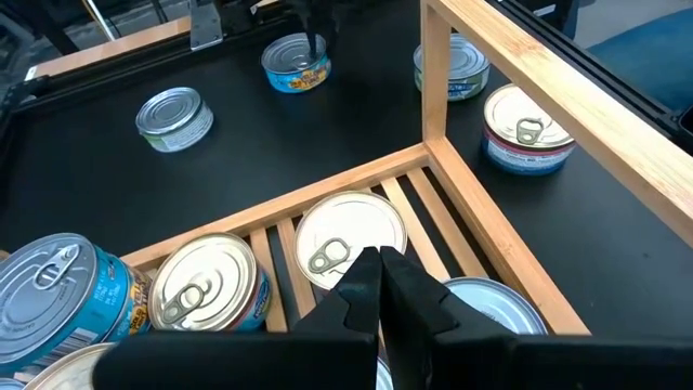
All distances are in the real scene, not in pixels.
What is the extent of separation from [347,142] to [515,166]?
0.558ft

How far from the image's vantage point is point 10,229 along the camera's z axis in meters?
0.39

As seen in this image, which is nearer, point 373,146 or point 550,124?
point 550,124

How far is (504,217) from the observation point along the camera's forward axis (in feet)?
0.89

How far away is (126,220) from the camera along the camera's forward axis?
37.0 cm

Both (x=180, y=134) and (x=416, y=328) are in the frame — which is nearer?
(x=416, y=328)

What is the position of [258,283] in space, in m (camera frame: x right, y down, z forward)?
(-0.069, 0.064, 0.265)

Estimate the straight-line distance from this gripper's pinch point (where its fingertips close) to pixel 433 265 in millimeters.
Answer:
185

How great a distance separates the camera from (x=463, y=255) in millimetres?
283

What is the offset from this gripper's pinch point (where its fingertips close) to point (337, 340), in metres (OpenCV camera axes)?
(-0.011, -0.004, -0.074)

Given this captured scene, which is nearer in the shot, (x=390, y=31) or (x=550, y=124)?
(x=550, y=124)

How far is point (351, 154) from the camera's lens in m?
0.37

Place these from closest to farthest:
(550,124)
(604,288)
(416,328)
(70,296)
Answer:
(416,328)
(70,296)
(604,288)
(550,124)

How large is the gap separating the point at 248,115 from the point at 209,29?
0.733ft

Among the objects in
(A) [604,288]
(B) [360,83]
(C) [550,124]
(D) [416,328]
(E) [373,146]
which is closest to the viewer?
(D) [416,328]

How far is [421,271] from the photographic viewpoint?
8.4cm

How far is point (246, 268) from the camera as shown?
263 mm

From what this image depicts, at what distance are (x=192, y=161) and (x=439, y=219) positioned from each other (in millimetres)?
285

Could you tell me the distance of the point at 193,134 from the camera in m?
0.42

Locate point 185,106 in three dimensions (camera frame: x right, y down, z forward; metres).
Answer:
(-0.195, -0.109, 0.415)

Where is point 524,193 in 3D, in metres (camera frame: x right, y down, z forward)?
(0.155, -0.004, 0.309)

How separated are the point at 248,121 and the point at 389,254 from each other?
0.38m

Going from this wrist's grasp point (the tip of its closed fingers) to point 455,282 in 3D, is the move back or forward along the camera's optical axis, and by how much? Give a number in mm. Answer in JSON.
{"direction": "forward", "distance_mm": 133}

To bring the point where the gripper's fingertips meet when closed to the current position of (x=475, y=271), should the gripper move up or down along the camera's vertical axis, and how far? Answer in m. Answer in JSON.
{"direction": "down", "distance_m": 0.038}

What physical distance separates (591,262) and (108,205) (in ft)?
1.55

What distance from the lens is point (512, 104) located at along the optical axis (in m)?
0.32

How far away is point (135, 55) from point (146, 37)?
0.179 feet
